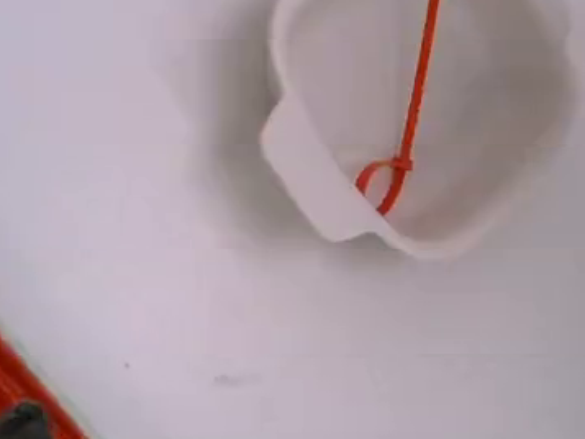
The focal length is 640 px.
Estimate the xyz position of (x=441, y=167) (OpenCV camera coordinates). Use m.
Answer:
(0.082, -0.028, 0.343)

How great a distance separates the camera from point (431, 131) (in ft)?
1.132

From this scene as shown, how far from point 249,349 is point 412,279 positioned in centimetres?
9.6

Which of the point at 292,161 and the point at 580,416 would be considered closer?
the point at 292,161

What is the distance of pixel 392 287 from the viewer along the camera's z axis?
315 mm

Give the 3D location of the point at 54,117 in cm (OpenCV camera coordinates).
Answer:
(-8.8, -3.9, 24.9)

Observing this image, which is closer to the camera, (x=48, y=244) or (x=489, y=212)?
(x=48, y=244)

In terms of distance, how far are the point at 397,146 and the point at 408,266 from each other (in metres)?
0.062

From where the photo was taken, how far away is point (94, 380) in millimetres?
238

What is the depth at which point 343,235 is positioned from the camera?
0.834ft

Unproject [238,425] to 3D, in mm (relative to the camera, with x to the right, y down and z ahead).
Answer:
(-21, 82, 262)

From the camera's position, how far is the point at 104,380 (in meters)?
0.240

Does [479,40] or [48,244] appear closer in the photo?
[48,244]

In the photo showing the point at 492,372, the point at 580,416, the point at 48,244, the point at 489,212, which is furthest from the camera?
the point at 580,416

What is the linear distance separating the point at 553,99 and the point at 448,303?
13.7cm

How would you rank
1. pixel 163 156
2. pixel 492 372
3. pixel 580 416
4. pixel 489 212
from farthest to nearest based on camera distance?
pixel 580 416
pixel 492 372
pixel 489 212
pixel 163 156

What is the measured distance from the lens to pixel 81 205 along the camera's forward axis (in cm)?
24.8

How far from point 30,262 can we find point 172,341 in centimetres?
5.9

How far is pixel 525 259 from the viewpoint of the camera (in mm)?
369

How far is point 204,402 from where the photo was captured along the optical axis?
0.257 m

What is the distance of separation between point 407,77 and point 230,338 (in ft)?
0.561

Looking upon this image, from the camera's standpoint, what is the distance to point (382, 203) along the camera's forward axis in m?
0.317
